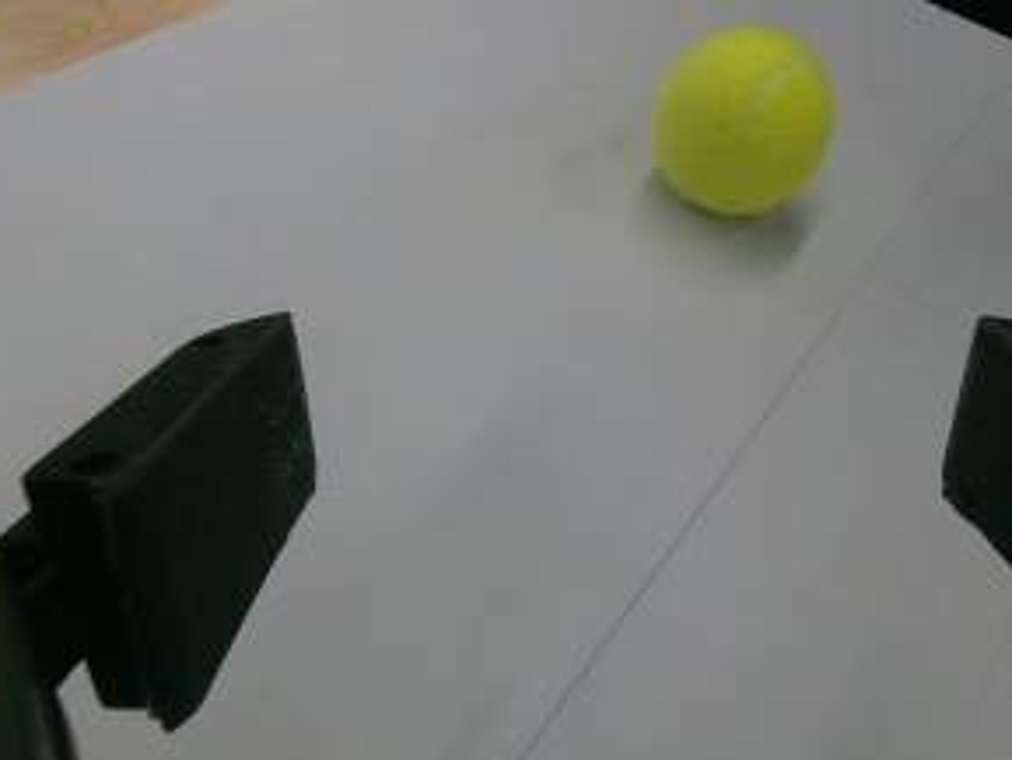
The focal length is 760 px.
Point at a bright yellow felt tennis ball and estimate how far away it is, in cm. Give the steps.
Position in the image: (744, 113)
Edge pixels: (656, 122), (831, 122)
Span in pixels = 831 - 656 = 175 px
Real span ~ 6.2 cm
Depth = focal length * real span / span in pixels = 760 * 6.2 / 175 = 26.9 cm
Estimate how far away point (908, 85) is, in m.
0.392
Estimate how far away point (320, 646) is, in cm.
18.7
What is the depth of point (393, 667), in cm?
18.7
